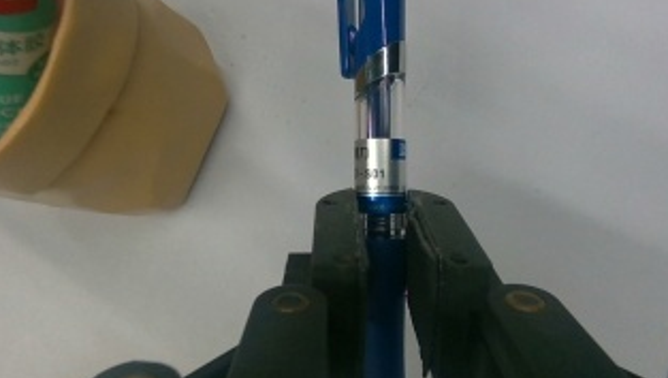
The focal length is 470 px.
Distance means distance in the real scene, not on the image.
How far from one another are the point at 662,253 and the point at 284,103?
0.409ft

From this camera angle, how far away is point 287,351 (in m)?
0.058

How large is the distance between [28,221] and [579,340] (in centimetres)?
19.1

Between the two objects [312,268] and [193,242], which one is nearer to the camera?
[312,268]

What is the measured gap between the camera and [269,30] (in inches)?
6.54

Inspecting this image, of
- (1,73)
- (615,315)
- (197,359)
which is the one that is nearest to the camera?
(1,73)

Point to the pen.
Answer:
(376,127)

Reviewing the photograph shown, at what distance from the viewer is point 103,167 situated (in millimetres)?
116

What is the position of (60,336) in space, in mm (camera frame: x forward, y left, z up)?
(169, 100, -54)

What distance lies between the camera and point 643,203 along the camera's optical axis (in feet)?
0.436

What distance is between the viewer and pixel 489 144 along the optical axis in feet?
0.474

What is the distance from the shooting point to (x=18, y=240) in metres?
0.178

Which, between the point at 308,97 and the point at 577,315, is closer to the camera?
the point at 577,315

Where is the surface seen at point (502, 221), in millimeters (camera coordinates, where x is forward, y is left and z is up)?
(141, -52, -10)

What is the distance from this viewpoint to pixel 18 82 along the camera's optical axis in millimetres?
105

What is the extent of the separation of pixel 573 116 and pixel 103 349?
17.6cm

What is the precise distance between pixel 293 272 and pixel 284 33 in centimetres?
10.8

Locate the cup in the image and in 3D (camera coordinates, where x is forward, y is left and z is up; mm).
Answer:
(90, 127), at (104, 54, 14)

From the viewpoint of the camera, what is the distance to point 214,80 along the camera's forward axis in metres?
0.150
